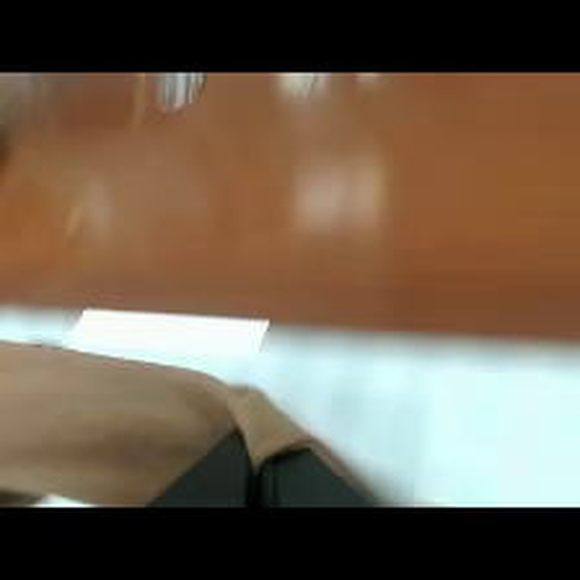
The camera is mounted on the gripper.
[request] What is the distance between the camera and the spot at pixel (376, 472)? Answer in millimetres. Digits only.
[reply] 672
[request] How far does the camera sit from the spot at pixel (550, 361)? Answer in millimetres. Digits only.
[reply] 679
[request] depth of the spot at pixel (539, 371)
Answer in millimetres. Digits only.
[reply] 673
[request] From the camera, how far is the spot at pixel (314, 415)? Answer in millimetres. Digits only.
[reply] 732
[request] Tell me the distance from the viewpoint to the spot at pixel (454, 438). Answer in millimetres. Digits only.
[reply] 664
